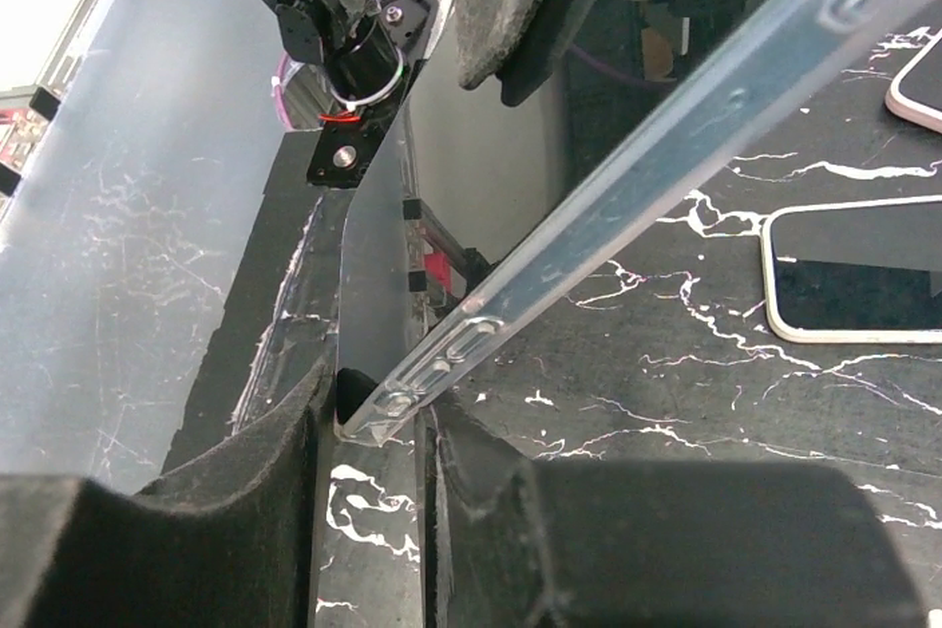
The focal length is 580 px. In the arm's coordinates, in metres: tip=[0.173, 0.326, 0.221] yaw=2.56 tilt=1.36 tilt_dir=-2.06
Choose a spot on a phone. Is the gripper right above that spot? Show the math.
Phone: at (866, 260)
Going straight down, the gripper lands at: (527, 498)
Error right in the picture ~ 0.187 m
Error up in the picture ~ 0.100 m
Picture right, in the arm's axes = (cos(yaw), sin(yaw)) = (cos(2.56), sin(2.56)) = (-0.836, 0.549)
Picture up, in the arm's axes = (-sin(yaw), cos(yaw)) = (-0.549, -0.836)
Move = error right * picture right + error up * picture up = 0.187 * (-0.836, 0.549) + 0.100 * (-0.549, -0.836) = (-0.211, 0.019) m
New position = tip + move = (0.173, 0.326) + (-0.211, 0.019) = (-0.038, 0.345) m
Length of the move = sqrt((-0.211)**2 + 0.019**2) = 0.212 m
Lined up (within 0.02 m)? 0.212 >= 0.02, so no
